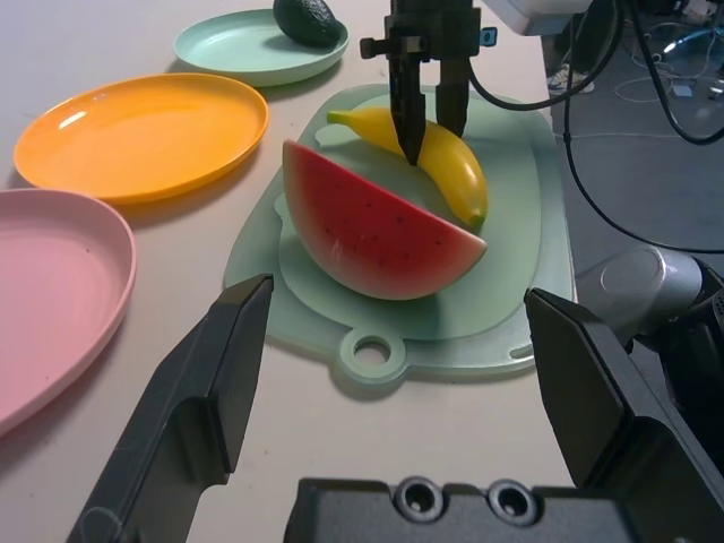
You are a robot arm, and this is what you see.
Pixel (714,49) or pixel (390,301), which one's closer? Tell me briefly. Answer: Should be pixel (390,301).
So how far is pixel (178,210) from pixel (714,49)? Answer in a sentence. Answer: My estimate is 299.5 centimeters.
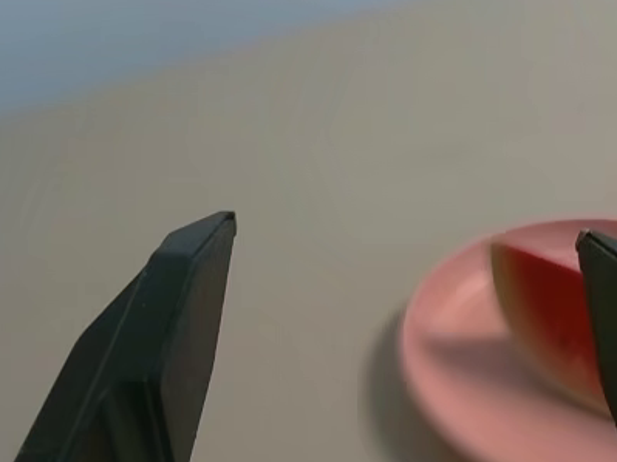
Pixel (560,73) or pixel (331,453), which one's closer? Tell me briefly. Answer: Should be pixel (331,453).
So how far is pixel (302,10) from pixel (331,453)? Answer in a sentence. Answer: My estimate is 69.0 centimeters.
